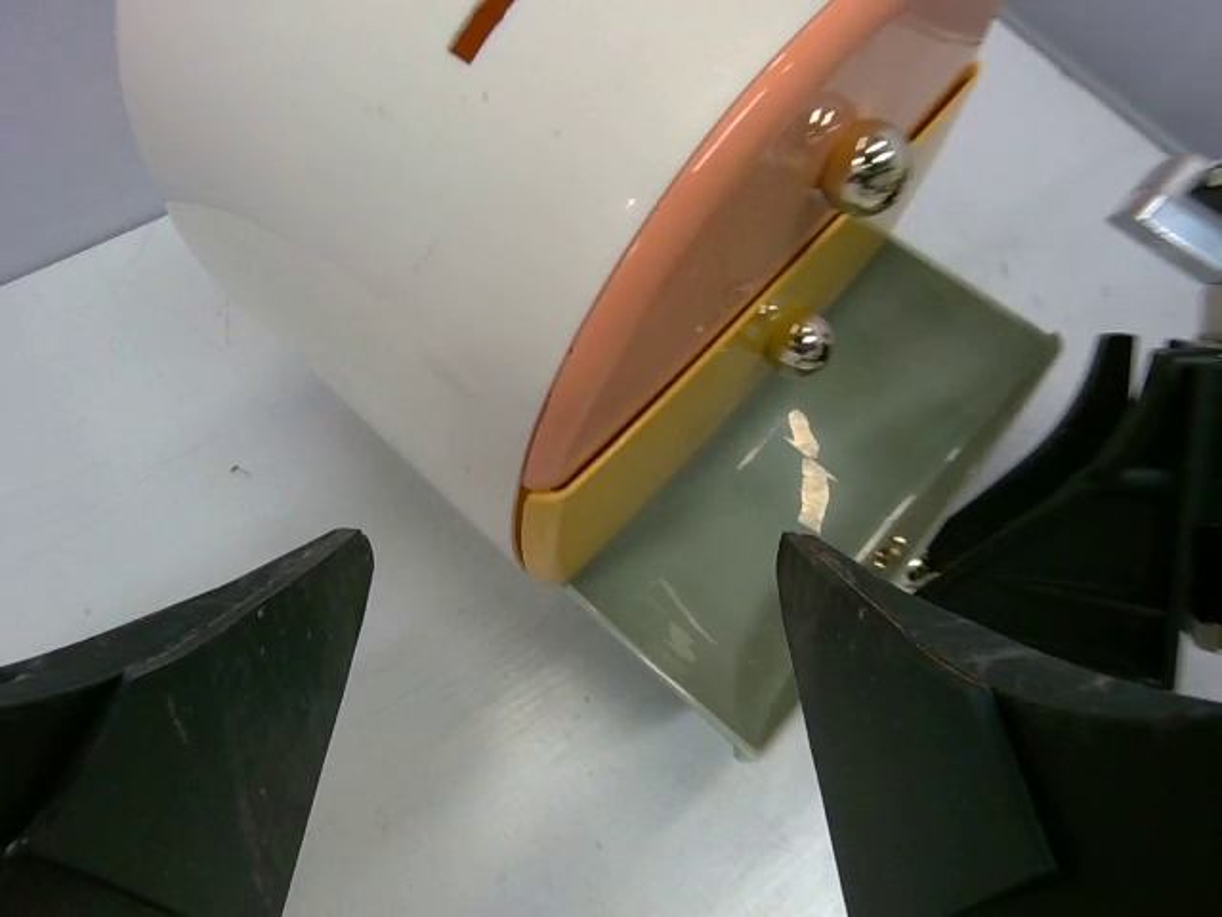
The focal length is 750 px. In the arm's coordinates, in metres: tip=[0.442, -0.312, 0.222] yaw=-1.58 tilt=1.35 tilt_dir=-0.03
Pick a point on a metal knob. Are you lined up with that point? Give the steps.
Metal knob: pixel (867, 170)
Where the gripper would land, going straight down: (557, 709)
Offset right in the picture ≈ 0.069 m
Offset up in the picture ≈ 0.092 m
Picture right, in the arm's axes = (cos(yaw), sin(yaw)) = (cos(-1.58), sin(-1.58)) = (-0.009, -1.000)
Picture up, in the arm's axes = (-sin(yaw), cos(yaw)) = (1.000, -0.009)
Move = offset right * picture right + offset up * picture up = 0.069 * (-0.009, -1.000) + 0.092 * (1.000, -0.009) = (0.091, -0.070) m
Goal = tip + move = (0.442, -0.312) + (0.091, -0.070) = (0.533, -0.382) m
Length of the move = sqrt(0.091^2 + (-0.070)^2) = 0.115 m
Lined up (within 0.02 m)? 0.115 >= 0.02, so no
